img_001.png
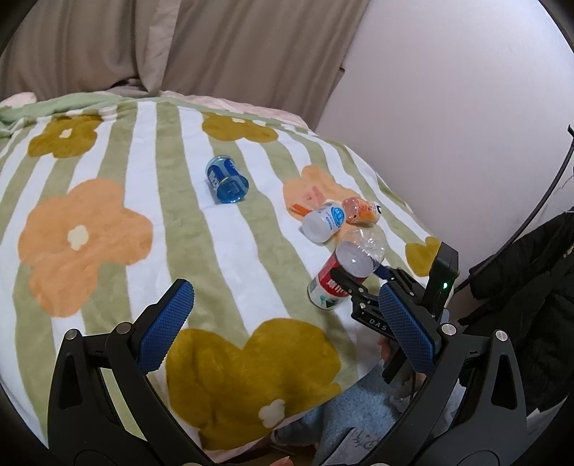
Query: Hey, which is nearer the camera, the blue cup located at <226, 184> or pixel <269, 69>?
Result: The blue cup located at <226, 184>
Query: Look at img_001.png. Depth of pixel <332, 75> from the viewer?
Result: 990 mm
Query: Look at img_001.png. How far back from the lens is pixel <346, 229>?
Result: 473 mm
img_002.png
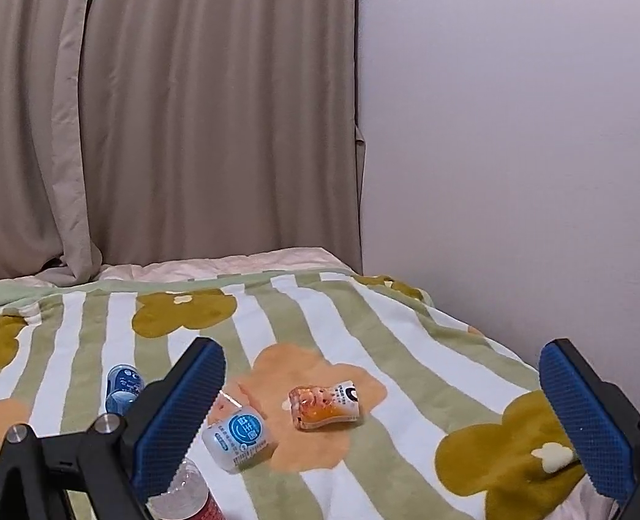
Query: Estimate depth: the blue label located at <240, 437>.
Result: 400 mm
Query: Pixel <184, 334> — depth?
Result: 681 mm
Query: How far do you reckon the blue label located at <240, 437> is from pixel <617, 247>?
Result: 631 mm
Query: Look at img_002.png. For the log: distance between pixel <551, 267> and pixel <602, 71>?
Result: 383 mm
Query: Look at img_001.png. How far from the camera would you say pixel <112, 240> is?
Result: 247 mm
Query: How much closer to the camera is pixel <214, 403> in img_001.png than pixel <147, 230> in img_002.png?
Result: 974 mm
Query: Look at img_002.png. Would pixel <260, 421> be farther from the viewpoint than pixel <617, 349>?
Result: No
